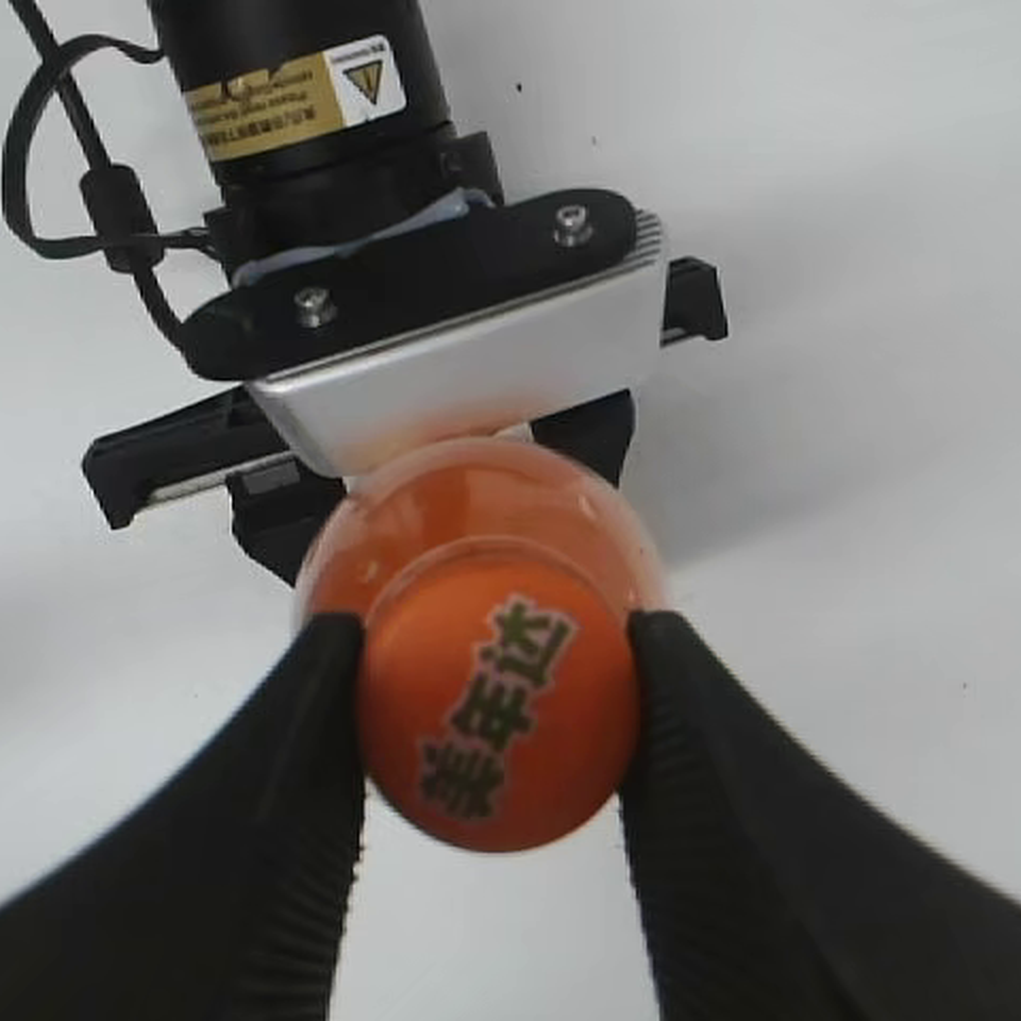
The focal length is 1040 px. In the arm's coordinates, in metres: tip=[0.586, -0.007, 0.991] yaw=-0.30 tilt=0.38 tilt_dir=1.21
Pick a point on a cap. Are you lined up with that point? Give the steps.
Cap: pixel (500, 724)
Going straight down, the gripper lands at: (499, 691)
Error right in the picture ≈ 0.000 m
Error up in the picture ≈ 0.001 m
Picture right, in the arm's axes = (cos(yaw), sin(yaw)) = (cos(-0.30), sin(-0.30)) = (0.955, -0.296)
Picture up, in the arm's axes = (-sin(yaw), cos(yaw)) = (0.296, 0.955)
Move = error right · picture right + error up · picture up = 0.000 · (0.955, -0.296) + 0.001 · (0.296, 0.955) = (0.000, 0.001) m
Target = tip + move = (0.586, -0.007) + (0.000, 0.001) = (0.586, -0.006) m
Distance to move = √(0.000² + 0.001²) = 0.001 m
Lined up (within 0.02 m)? 0.001 < 0.02, so yes
